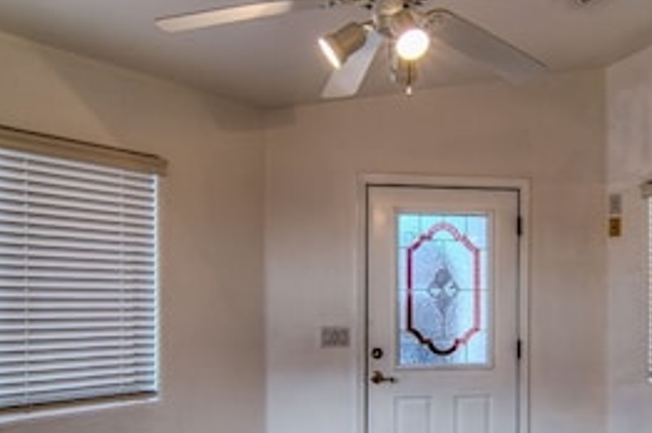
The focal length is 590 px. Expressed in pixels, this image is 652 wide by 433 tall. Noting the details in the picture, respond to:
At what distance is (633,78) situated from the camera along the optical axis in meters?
3.30

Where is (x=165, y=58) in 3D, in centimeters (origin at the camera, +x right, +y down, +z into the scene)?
(-68, -69, 311)

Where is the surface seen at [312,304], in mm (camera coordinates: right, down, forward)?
(-41, 533, 3484)

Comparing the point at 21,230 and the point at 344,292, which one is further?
the point at 344,292

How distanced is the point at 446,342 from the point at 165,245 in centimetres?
160

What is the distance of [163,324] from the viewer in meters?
3.19

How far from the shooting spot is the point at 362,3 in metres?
1.66

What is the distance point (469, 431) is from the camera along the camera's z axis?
129 inches

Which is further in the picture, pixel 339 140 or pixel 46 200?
pixel 339 140

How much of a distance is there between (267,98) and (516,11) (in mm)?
1445

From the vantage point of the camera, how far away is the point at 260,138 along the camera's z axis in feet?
12.0

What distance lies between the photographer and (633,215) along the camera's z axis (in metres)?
3.21

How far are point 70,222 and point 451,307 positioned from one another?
1.95 m

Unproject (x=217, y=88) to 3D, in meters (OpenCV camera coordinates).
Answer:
(-0.50, -0.63, 3.43)

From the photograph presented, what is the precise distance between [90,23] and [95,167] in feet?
2.13

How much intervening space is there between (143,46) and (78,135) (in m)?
0.51

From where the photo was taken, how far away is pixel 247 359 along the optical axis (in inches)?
135

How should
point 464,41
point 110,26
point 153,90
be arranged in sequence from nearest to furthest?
point 464,41 < point 110,26 < point 153,90

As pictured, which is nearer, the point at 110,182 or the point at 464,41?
the point at 464,41

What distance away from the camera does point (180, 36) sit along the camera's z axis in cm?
286

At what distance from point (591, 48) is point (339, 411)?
247 cm

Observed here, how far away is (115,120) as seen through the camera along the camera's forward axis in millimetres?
3205

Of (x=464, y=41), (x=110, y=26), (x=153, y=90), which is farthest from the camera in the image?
(x=153, y=90)
